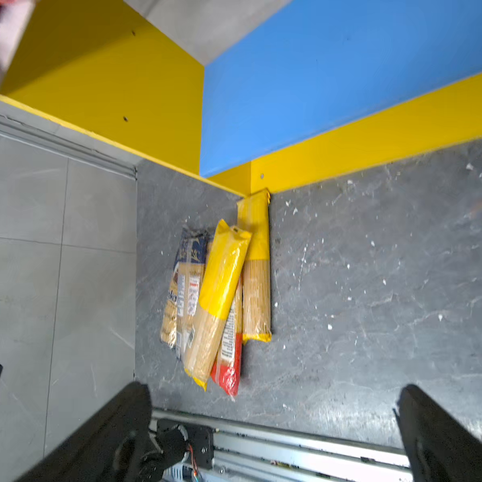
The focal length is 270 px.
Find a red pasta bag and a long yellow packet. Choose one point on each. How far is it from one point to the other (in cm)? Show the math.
Red pasta bag: pixel (227, 367), depth ~ 50.8 cm
Long yellow packet: pixel (232, 239), depth ~ 49.5 cm
Gap across the image ~ 22.5 cm
Depth gap = 50.8 - 49.5 = 1.3 cm
Total distance = sqrt(gap across the image**2 + depth gap**2) = sqrt(22.5**2 + 1.3**2) = 22.5 cm
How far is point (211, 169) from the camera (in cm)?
44.3
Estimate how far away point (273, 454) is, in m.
0.471
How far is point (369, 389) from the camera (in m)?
0.390
